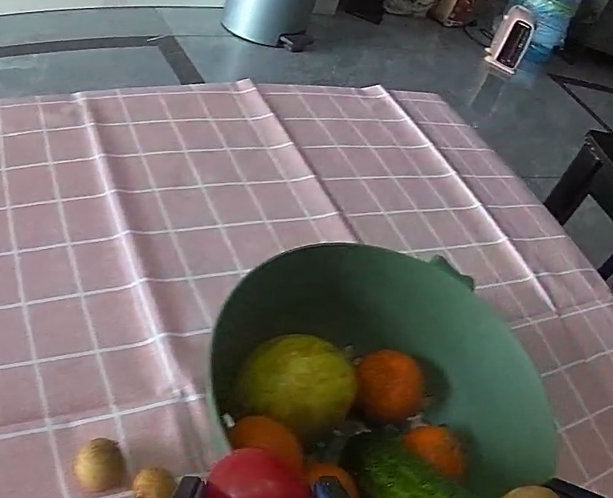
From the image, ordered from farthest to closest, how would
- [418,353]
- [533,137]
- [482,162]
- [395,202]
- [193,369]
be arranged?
1. [533,137]
2. [482,162]
3. [395,202]
4. [418,353]
5. [193,369]

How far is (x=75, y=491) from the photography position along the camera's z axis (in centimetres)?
27.9

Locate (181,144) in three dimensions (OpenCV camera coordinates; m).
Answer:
(-0.107, -0.093, 0.512)

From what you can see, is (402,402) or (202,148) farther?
(202,148)

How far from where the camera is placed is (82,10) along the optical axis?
5.009 ft

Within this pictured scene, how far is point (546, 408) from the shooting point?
313 mm

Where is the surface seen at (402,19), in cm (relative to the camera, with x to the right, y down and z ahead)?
(37.1, -88.3, 215.5)

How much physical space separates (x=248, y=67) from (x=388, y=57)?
541 millimetres

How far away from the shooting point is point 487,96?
1.912m

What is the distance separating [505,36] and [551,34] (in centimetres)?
34.0

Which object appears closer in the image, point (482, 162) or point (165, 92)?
point (165, 92)

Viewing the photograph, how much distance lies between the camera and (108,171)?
18.02 inches

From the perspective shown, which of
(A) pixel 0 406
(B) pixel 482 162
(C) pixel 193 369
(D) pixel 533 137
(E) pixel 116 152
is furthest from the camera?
(D) pixel 533 137

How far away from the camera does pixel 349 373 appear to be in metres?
0.319

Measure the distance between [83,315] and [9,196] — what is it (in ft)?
0.424

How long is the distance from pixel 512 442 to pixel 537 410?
0.026 m

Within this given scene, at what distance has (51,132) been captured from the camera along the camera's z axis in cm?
47.8

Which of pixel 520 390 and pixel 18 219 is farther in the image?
pixel 18 219

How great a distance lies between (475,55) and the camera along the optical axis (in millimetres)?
2147

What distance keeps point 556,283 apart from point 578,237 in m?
1.012

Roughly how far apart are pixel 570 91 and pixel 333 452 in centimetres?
238.4

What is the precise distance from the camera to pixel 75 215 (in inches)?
16.49

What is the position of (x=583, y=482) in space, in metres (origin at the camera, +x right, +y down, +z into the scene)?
(0.210, 0.164, 0.386)
